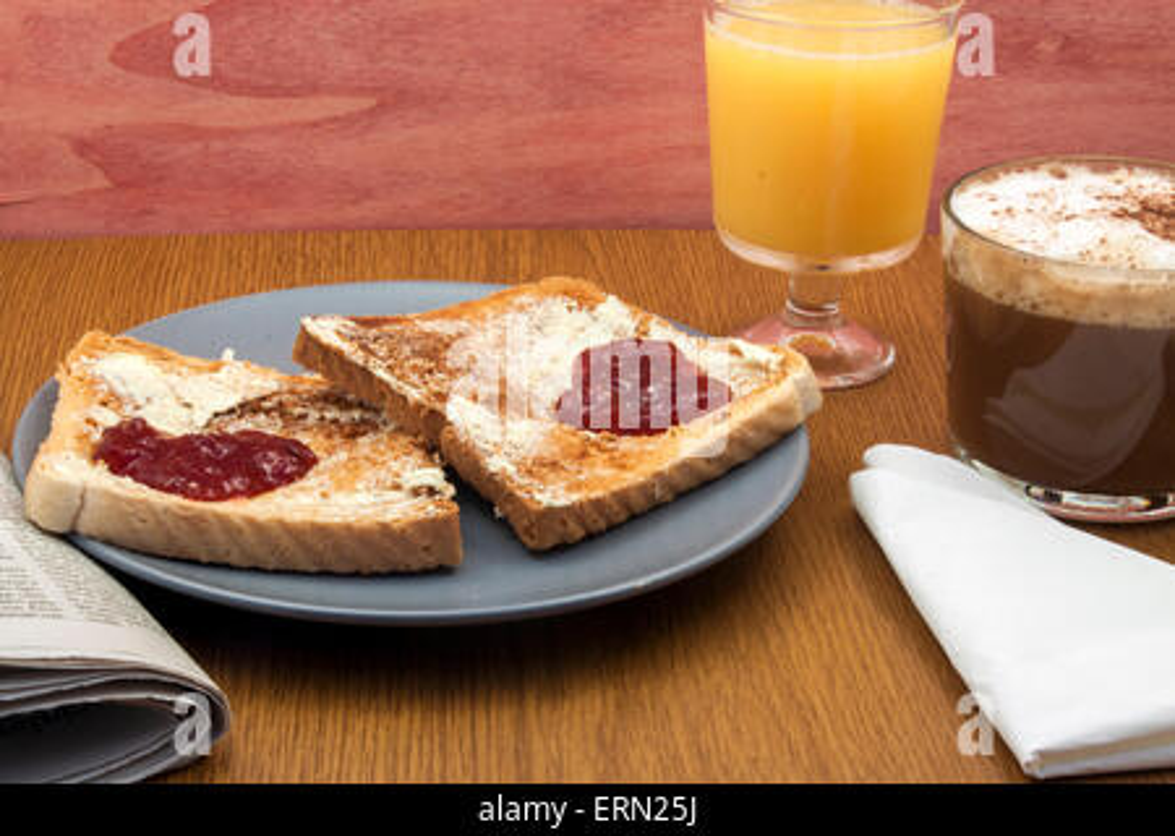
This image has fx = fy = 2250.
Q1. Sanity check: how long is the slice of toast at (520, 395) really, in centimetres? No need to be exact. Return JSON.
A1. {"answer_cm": 14}

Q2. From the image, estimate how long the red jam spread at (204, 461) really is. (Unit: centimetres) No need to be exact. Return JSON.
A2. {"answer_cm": 6}

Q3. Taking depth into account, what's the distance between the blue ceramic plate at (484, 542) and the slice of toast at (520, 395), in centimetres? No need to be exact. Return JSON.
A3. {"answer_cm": 7}

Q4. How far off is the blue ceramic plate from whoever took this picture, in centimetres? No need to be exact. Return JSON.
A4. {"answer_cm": 61}

